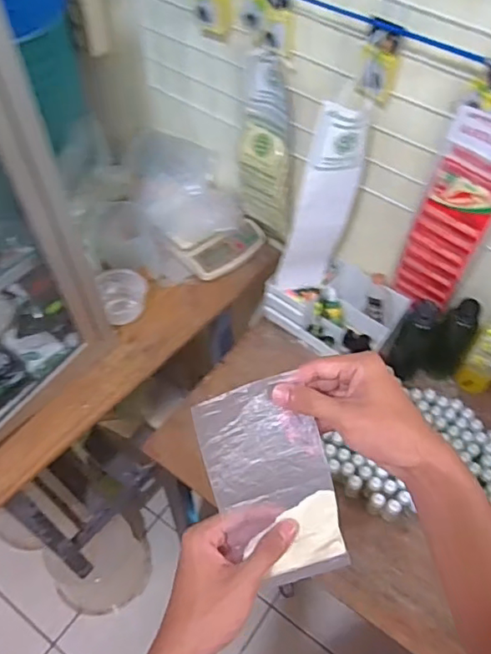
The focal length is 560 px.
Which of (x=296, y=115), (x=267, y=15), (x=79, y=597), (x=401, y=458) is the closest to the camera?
(x=401, y=458)

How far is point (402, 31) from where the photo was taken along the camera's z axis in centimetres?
69.7

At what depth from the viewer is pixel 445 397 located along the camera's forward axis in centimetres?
96.6

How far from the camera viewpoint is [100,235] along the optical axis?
1.043 m

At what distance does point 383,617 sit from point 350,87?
2.508ft

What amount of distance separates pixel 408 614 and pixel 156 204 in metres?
0.809

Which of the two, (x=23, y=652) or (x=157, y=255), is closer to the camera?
(x=157, y=255)

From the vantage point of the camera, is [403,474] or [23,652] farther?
[23,652]

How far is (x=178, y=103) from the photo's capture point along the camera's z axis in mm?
1066

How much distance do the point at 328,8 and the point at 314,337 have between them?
1.766 feet

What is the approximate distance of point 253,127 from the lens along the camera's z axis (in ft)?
3.089

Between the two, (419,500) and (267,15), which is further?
(267,15)

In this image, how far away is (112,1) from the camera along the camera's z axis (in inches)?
38.18

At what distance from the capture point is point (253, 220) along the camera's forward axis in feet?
3.603

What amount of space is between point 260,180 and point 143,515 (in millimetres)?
1043

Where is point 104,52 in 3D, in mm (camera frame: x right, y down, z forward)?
(-255, -501, 1036)

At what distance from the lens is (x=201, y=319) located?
103.7cm

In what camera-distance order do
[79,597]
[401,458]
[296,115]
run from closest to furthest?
1. [401,458]
2. [296,115]
3. [79,597]

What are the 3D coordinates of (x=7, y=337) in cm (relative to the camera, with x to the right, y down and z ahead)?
(-37.1, 1.7, 88.9)

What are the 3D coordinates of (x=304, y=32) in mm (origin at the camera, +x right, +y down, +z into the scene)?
(83, -412, 785)

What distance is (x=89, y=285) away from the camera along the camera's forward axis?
2.769 ft

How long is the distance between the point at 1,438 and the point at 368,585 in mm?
585

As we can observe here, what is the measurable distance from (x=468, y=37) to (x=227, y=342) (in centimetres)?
69.4
